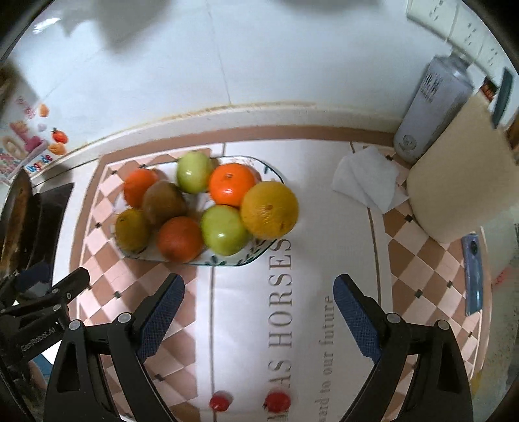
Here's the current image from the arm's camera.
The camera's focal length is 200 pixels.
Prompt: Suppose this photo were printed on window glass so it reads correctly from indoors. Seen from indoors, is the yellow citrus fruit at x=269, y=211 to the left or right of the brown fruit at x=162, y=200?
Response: Right

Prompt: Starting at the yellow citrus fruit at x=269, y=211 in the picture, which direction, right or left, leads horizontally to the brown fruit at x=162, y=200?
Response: Left

